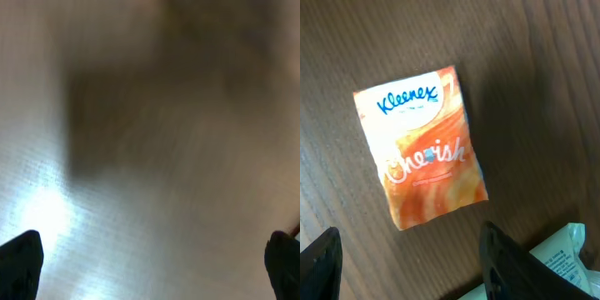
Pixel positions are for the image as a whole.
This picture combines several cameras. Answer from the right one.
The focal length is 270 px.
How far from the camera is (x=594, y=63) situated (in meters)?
0.200

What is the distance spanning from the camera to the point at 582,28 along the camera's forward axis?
19.5 cm

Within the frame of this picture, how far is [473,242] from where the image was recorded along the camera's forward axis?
177mm

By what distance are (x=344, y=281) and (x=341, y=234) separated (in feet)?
0.093

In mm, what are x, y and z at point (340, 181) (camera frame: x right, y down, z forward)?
(-62, 18, 146)

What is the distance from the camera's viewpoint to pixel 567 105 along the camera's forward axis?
0.638ft

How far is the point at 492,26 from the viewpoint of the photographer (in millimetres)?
172

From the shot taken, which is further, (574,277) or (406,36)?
(574,277)

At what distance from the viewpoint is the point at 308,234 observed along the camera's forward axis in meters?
0.141

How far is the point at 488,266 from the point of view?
0.294ft

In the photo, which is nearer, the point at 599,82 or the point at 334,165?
the point at 334,165

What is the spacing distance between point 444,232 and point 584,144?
0.371 ft

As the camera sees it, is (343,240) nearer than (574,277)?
Yes

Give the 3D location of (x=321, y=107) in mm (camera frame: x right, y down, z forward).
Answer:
(-70, -23, 140)

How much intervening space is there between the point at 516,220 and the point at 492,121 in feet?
0.220

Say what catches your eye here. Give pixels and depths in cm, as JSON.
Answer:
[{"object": "green pack", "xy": [557, 258], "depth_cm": 17.4}]

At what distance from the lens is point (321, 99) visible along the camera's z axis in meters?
0.139

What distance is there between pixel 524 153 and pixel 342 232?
12.4 centimetres
